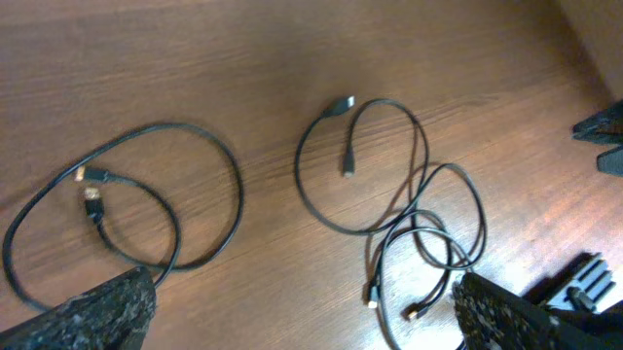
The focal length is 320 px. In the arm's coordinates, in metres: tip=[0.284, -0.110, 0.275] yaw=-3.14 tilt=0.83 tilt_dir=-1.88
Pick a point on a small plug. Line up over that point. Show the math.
Small plug: at (90, 174)
Where the gripper would land: (229, 280)
Error right in the image ≈ -0.154 m
Error up in the image ≈ 0.103 m
Image right, in the arm's axes = (cos(yaw), sin(yaw)) = (cos(-3.14), sin(-3.14)) = (-1.000, -0.002)
Image up, in the arm's axes = (-sin(yaw), cos(yaw)) = (0.002, -1.000)
Move = error right * image right + error up * image up = -0.154 * (-1.000, -0.002) + 0.103 * (0.002, -1.000) = (0.154, -0.103) m
Goal = tip + move = (0.284, -0.110) + (0.154, -0.103) = (0.438, -0.213) m
Length of the move = sqrt(0.154^2 + (-0.103)^2) = 0.185 m
Lined up before the move (within 0.02 m)? 0.185 >= 0.02, so no
